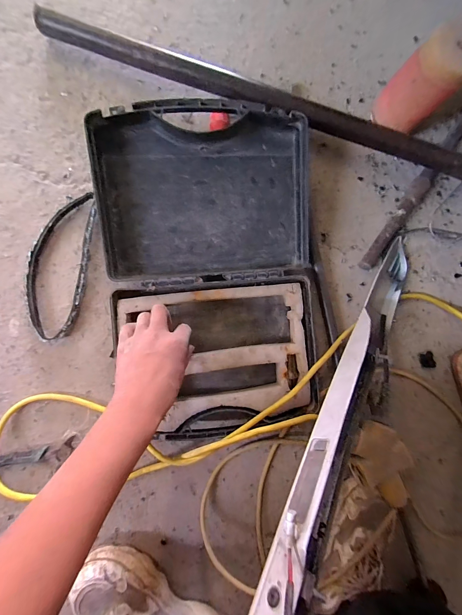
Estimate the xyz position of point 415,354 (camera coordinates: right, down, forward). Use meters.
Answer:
(0.322, 0.082, 0.461)

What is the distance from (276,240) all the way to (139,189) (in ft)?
0.71

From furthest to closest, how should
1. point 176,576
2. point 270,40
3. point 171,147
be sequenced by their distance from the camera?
point 270,40 > point 176,576 > point 171,147

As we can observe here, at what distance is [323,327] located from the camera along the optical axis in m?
0.44

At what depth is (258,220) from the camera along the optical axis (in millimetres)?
413

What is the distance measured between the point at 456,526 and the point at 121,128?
855 millimetres

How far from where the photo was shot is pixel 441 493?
18.46 inches

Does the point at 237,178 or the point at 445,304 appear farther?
the point at 445,304

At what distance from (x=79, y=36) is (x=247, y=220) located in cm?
36.1

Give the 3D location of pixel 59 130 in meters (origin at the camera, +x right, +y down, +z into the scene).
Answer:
(-0.264, -0.275, 0.408)

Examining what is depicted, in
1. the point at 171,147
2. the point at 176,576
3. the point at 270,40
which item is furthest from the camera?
the point at 270,40

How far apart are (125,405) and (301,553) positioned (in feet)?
0.66

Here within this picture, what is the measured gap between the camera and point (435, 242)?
46.4 centimetres

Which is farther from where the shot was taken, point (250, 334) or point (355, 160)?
point (355, 160)

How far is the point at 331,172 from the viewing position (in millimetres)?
465

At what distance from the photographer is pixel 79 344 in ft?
1.31

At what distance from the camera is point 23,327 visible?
39.2 cm

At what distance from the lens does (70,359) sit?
0.40 m

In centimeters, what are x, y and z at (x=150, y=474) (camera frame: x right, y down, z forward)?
(-12.6, 26.2, 41.5)

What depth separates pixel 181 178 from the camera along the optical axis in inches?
15.07

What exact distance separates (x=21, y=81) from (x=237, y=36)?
357 mm

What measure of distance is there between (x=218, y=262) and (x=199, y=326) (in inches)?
4.10

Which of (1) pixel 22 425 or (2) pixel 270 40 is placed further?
(2) pixel 270 40
